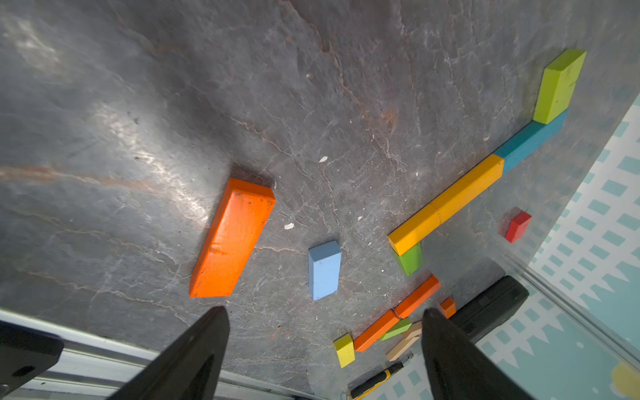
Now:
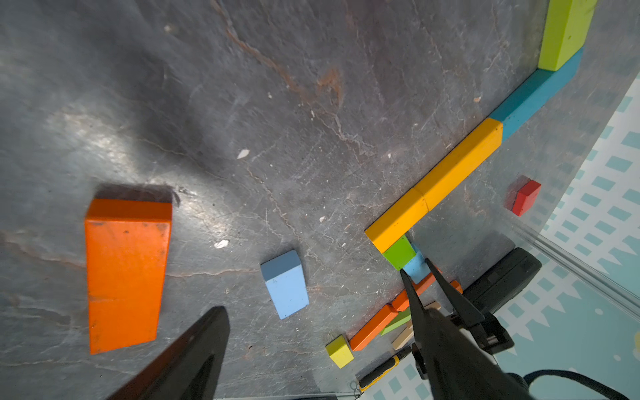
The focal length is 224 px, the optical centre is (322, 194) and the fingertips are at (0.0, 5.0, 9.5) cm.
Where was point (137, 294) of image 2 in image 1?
[236, 253]
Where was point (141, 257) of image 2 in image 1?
[250, 224]
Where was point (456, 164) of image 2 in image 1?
[465, 188]
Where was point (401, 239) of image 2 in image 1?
[415, 246]
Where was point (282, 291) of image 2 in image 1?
[322, 273]
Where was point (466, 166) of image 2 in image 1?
[472, 190]
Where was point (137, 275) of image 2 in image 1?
[242, 237]
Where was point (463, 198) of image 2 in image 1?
[466, 218]
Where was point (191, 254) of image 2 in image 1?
[268, 230]
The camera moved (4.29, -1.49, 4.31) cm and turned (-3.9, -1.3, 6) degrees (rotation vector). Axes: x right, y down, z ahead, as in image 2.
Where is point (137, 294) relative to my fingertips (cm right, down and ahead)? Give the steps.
Match in image 1: (236, 253)
Lens distortion: small
Without the rotation = (236, 253) rotated by (3.9, 1.3, -6) degrees = (249, 245)
Shift in x = 249 - 137 = 112 px
Pixels from centre = 249 - 322 = -73 px
Depth = (focal length * move right - pixels from centre * move ahead) / shift = (224 * 4.29 - (-73) * 4.31) / 112 = (960.96 - (-314.63)) / 112 = 1275.59 / 112 = 11.4 cm
Right of the camera ≈ -9.5 cm
Down from the camera ≈ 4.8 cm
Offset = (right, down, depth) - fingertips = (-9.5, 4.8, 11.4) - (0.0, 5.0, 9.5) = (-9.5, -0.2, 1.9) cm
If I closed now, would that point be between the fingertips? no
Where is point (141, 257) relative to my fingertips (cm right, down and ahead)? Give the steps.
Match in image 1: (250, 224)
Lens distortion: small
Without the rotation = (250, 224) rotated by (3.9, 1.3, -6) degrees = (259, 215)
Shift in x = 259 - 141 = 118 px
Pixels from centre = 259 - 322 = -63 px
Depth = (focal length * move right - pixels from centre * move ahead) / shift = (224 * 4.29 - (-63) * 4.31) / 118 = (960.96 - (-271.53)) / 118 = 1232.49 / 118 = 10.4 cm
Right of the camera = (x - centre x) * depth / focal length = (141 - 322) * 10.4 / 224 = -8.4 cm
Down from the camera = (y - centre y) * depth / focal length = (257 - 194) * 10.4 / 224 = 2.9 cm
Offset = (right, down, depth) - fingertips = (-8.4, 2.9, 10.4) - (0.0, 5.0, 9.5) = (-8.4, -2.1, 0.9) cm
If I closed now, would that point be between the fingertips? no
